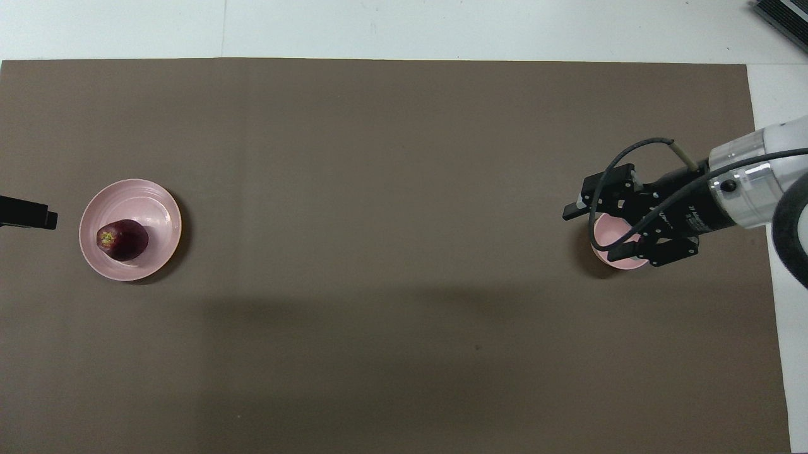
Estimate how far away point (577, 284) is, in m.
0.87
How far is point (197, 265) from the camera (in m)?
0.85
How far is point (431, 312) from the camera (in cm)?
86.0
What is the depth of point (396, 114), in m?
0.92
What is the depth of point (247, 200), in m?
0.89
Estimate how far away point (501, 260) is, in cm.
87.6
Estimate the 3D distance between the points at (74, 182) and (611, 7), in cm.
120.7
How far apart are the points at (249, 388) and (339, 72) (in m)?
0.67
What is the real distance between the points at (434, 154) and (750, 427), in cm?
81.4
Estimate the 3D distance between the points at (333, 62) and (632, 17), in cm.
66.7
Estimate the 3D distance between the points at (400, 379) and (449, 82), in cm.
62.2
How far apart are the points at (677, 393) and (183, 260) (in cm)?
100.5
